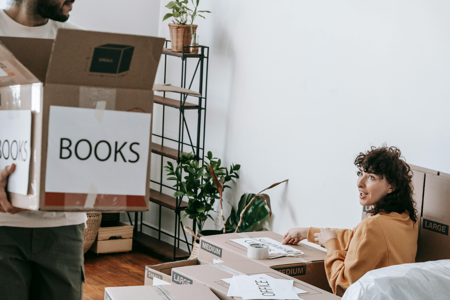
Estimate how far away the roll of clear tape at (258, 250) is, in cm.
464.5
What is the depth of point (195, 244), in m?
6.900
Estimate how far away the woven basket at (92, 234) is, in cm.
809.8
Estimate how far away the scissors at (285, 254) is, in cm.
491.1
